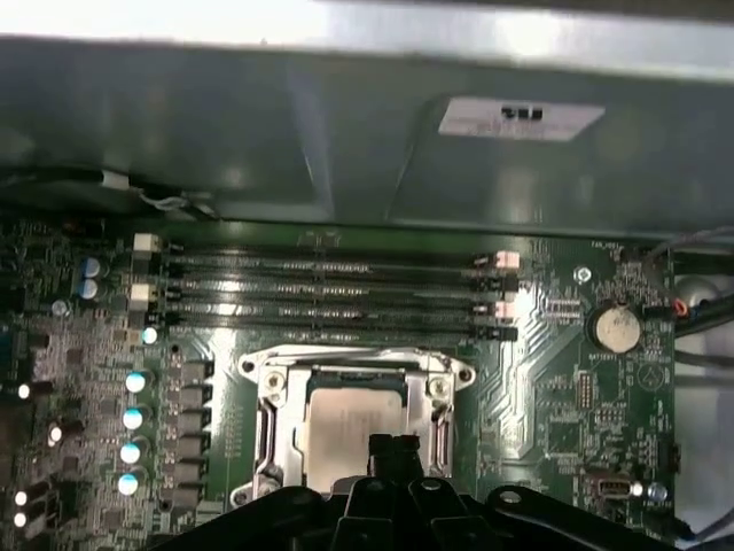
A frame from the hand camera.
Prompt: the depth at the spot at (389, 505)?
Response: Roughly 10.2 cm.

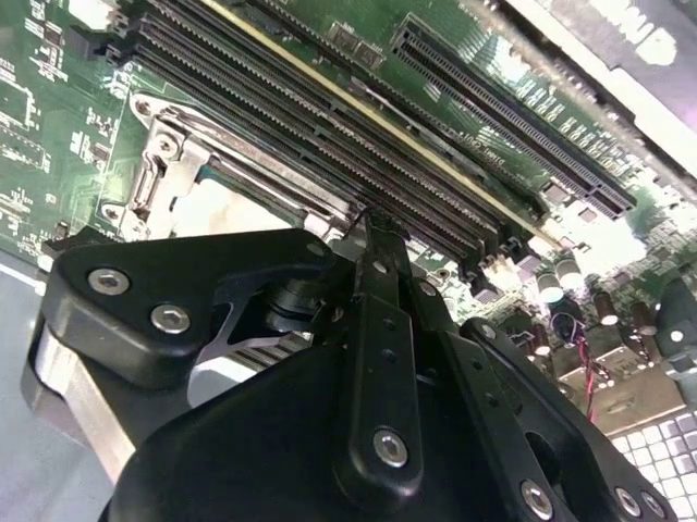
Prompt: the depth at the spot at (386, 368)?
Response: Roughly 7.8 cm.

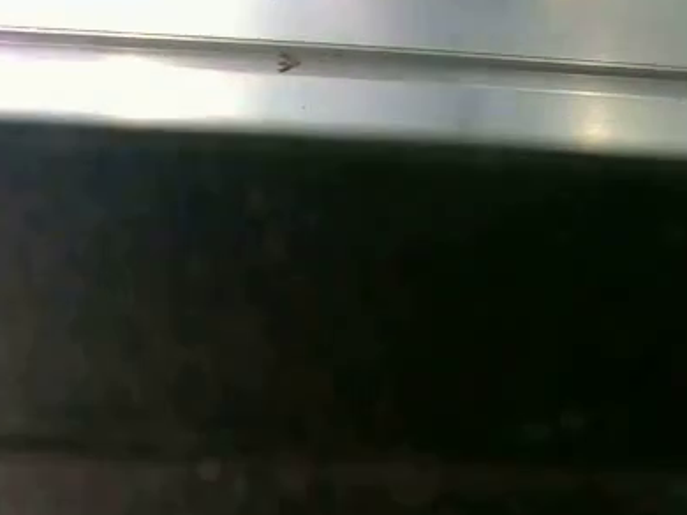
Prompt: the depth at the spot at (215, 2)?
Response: Roughly 20.5 cm.

